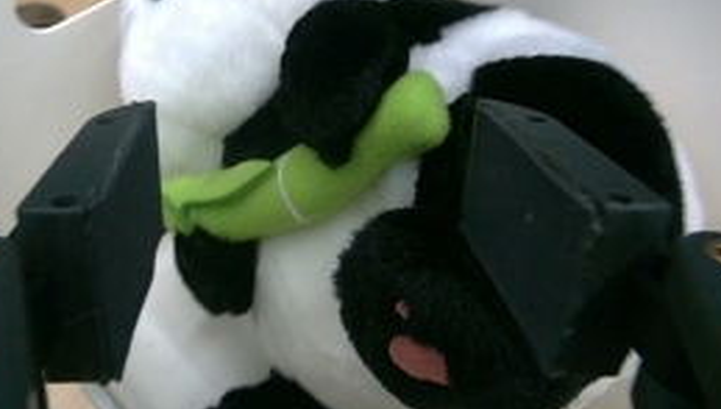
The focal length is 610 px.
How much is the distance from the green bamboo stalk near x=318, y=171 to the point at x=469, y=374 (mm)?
approximately 61 millimetres
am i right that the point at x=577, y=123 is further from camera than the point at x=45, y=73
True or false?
false
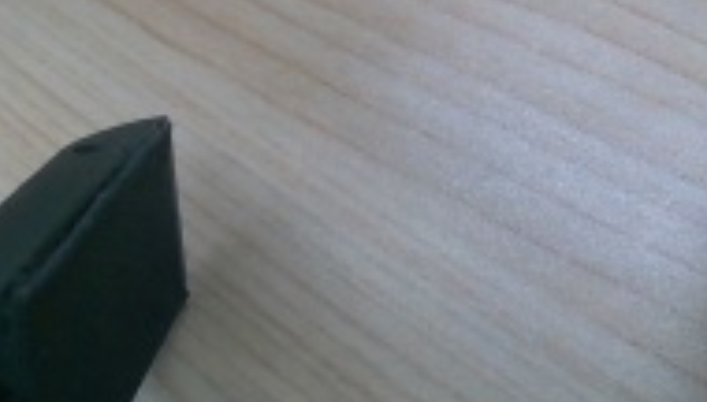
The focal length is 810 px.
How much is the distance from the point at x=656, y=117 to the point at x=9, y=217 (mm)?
approximately 83 millimetres
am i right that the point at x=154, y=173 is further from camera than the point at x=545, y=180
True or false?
false
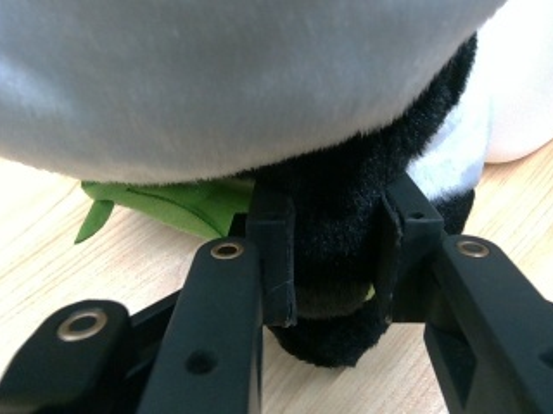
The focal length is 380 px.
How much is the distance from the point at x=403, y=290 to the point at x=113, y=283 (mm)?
approximately 146 millimetres
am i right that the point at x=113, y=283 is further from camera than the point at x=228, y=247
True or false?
true
